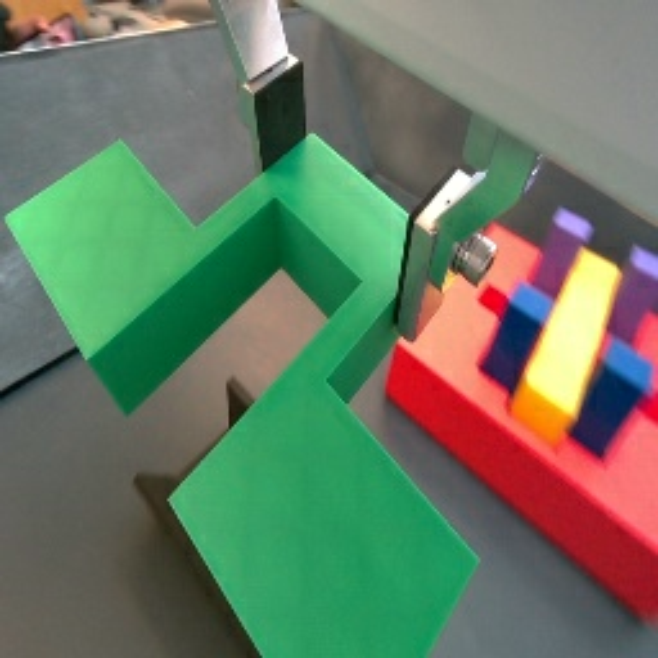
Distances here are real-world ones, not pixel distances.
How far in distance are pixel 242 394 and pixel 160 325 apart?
6.34 inches

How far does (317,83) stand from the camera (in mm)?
597

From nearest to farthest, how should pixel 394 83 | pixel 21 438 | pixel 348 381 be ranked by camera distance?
pixel 348 381 → pixel 21 438 → pixel 394 83

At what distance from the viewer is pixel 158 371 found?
15.2cm

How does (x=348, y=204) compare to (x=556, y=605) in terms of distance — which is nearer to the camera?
(x=348, y=204)

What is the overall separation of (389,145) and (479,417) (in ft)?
1.347

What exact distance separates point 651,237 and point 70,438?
0.613m

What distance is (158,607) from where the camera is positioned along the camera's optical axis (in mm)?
254

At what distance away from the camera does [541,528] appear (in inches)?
12.23

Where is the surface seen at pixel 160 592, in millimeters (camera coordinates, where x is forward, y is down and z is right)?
(260, 130, -105)

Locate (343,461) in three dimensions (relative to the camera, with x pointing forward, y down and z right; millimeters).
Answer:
(111, 28, 6)

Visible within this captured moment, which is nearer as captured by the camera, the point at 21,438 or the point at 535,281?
the point at 21,438

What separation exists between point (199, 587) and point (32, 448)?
16.0 centimetres

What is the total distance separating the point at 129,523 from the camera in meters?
0.284

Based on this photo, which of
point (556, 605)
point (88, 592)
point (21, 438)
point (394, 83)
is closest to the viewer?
point (88, 592)

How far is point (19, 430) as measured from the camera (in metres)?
0.314

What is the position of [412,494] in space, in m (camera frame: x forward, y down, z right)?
(0.106, 0.033, 0.024)

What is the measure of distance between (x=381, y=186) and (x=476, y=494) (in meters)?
0.405

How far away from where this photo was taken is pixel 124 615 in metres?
0.250

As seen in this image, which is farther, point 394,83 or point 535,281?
point 394,83

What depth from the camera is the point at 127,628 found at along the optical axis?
0.246m

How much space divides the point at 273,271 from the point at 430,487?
0.730 ft

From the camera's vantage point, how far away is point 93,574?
26.1 cm
